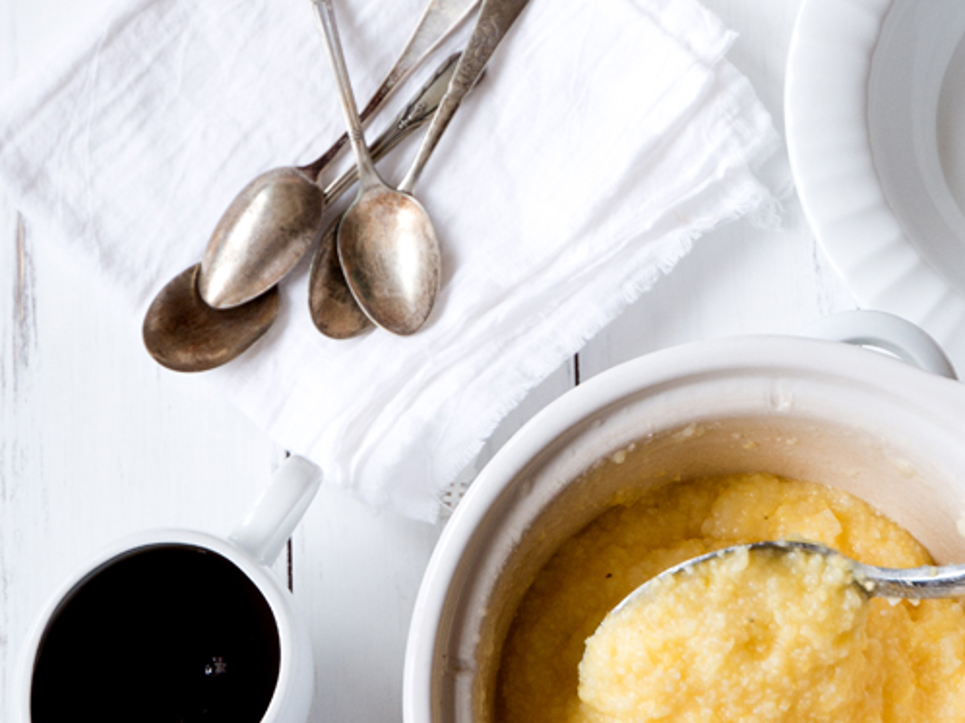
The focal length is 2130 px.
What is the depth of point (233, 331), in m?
0.678
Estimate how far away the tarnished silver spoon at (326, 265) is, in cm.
67.7
